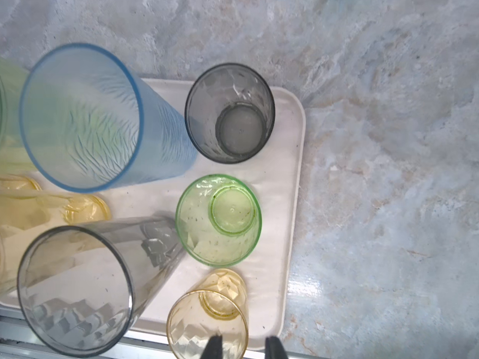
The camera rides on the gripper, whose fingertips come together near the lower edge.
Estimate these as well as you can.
For the fingertips to be even with the tray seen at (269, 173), the arm must advance 20.7cm.
For alignment with the tray, the direction of travel is right.
